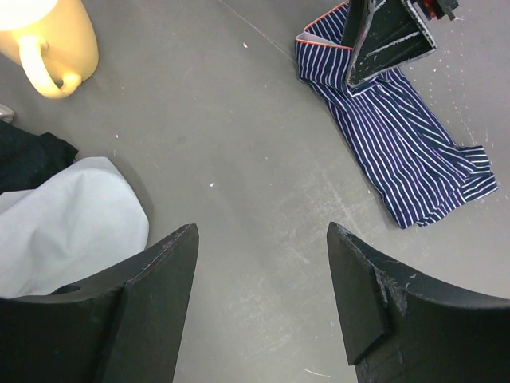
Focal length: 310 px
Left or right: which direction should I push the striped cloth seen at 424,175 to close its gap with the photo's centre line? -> left
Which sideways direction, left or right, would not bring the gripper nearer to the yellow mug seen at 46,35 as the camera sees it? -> right
